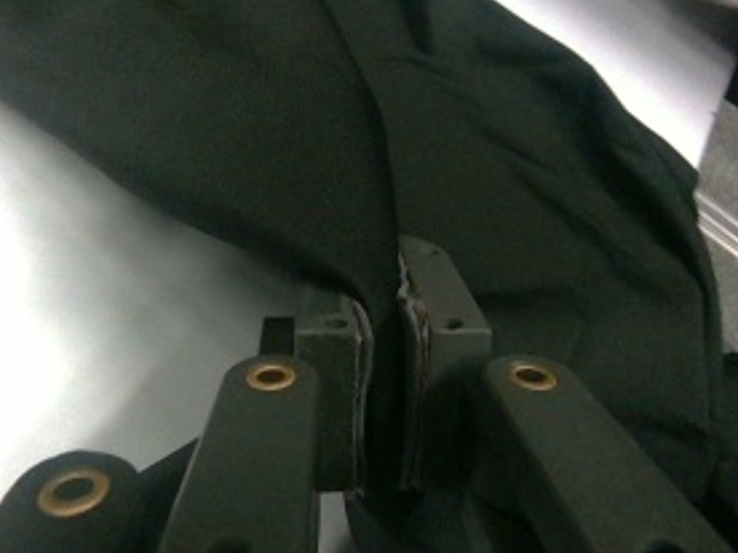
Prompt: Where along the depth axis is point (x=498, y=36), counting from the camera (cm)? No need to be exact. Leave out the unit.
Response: 20

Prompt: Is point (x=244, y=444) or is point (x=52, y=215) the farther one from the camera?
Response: point (x=52, y=215)

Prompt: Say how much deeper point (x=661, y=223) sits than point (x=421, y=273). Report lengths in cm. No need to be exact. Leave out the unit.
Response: 9

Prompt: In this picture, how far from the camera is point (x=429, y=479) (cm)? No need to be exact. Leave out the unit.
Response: 8

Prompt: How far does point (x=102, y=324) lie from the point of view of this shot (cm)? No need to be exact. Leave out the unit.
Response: 13

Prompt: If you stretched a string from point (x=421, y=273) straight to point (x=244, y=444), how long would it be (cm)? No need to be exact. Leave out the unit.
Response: 5

